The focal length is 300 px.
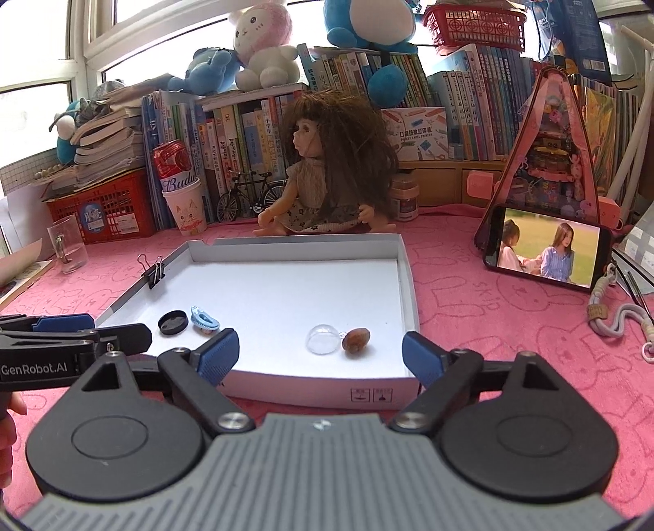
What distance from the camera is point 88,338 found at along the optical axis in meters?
0.124

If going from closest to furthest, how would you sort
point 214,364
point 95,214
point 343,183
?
1. point 214,364
2. point 343,183
3. point 95,214

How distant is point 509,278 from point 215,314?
33.4cm

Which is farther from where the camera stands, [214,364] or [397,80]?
[397,80]

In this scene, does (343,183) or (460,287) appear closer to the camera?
(460,287)

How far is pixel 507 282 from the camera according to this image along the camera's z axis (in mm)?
302

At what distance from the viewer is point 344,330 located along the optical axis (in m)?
0.267

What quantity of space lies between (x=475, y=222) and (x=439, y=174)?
10.7 centimetres

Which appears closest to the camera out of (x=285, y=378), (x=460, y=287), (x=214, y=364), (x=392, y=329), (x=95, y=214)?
(x=214, y=364)

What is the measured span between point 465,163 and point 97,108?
881 millimetres

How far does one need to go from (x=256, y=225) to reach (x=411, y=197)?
282 millimetres

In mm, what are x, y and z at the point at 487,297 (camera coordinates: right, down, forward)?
(171, 39, 283)

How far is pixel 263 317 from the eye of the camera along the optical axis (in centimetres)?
29.6

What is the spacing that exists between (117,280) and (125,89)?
424mm

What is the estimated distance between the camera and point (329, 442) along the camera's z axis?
0.164 ft

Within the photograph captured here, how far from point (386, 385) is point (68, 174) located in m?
0.768

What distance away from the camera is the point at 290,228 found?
47.7cm

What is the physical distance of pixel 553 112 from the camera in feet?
0.798

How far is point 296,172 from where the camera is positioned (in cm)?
47.5

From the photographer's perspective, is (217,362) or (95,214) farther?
(95,214)

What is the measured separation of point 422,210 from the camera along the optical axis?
0.515 m

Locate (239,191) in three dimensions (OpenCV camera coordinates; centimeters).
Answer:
(-16.5, -13.6, 57.7)

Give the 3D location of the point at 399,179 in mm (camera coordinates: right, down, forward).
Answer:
(123, -131, 473)
